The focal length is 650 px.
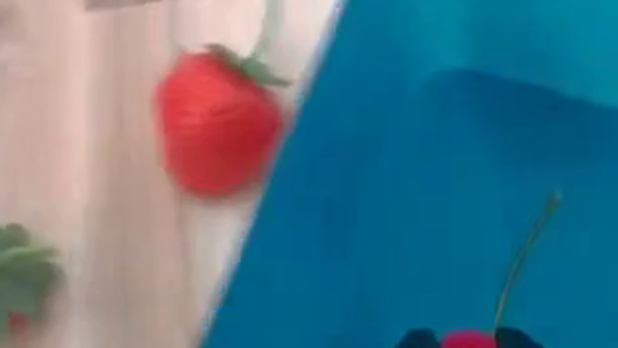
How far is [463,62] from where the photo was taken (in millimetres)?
213

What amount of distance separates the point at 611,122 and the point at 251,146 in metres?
0.11

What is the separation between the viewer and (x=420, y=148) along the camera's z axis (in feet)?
0.68

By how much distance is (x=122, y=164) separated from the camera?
0.22 meters

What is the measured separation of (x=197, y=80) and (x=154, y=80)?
49 millimetres

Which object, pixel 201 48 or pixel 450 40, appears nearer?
pixel 450 40

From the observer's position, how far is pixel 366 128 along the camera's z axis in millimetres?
194

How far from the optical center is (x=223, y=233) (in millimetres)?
208

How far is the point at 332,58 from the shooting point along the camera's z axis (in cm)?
16.7

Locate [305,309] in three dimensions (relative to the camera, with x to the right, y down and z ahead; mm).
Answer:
(-1, 38, 178)

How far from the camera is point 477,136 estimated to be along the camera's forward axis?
0.20m

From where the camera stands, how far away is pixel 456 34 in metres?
0.21

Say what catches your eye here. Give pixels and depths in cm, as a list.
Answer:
- red strawberry (219, 116): 18.7 cm

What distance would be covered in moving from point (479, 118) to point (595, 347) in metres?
0.08

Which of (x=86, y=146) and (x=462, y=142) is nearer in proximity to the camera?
(x=462, y=142)

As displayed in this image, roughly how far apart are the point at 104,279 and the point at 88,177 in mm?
36

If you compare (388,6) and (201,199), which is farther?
(201,199)

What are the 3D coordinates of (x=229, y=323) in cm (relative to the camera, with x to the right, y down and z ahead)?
(-1.8, 3.4, 14.6)
